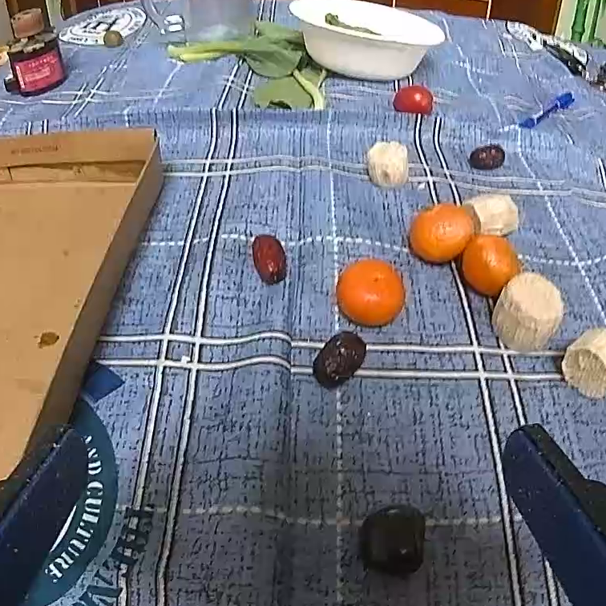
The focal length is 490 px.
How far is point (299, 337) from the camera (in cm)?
23.7
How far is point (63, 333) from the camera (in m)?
0.232
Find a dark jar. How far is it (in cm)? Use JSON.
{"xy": [38, 70], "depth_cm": 42.7}
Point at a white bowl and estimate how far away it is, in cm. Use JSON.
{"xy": [389, 55], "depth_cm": 40.1}
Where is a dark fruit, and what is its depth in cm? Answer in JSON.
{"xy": [341, 356], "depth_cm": 21.1}
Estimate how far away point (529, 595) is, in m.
0.147
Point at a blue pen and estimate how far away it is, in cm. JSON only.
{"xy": [559, 103], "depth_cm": 42.5}
